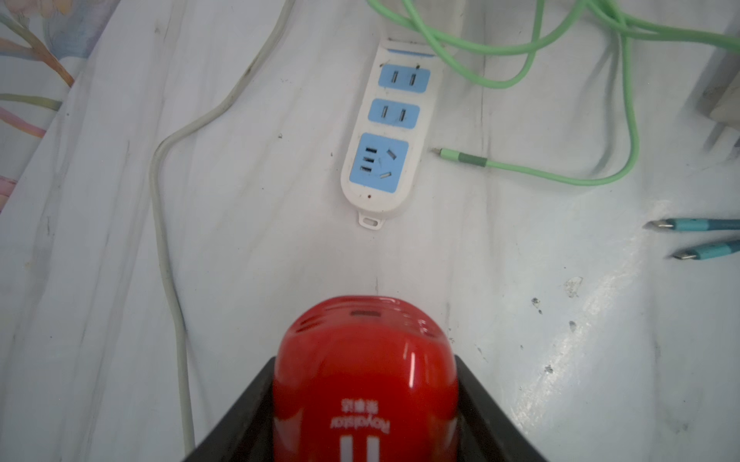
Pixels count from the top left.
what is distance of the spot at pixel (500, 134) to the camera
Round it. Tell me briefly. Answer: About 18 cm.
Say the depth of the spot at pixel (347, 206). Round it. Answer in a sentence. Answer: I'd estimate 21 cm.
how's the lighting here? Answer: Dim, with soft glare on the right
Depth estimate for the spot at pixel (99, 382), please. Round it. Answer in a sentence. Answer: It's roughly 24 cm from the lens.
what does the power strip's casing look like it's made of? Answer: It looks like hard plastic.
Depth to the white power strip seen at (384, 131), please. Round it. Tell me briefly. Answer: Estimated at 17 cm.
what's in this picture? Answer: A red gripper part with black fingers is over a pale, streaked surface with a white and blue power strip, some green cables and a long pale cord.
